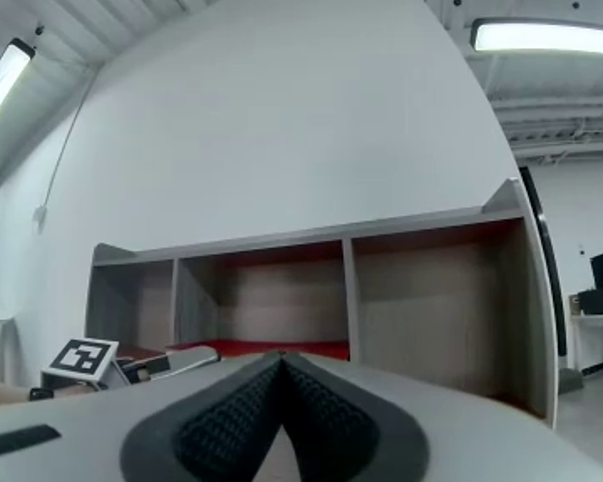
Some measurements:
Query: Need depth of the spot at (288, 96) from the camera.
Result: 0.609 m
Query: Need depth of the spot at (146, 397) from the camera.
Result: 0.064 m
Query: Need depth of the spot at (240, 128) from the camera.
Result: 0.630 m
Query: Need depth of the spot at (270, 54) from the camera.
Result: 0.684 m
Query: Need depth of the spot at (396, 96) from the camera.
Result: 0.518 m
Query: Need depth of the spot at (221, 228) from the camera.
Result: 0.564 m
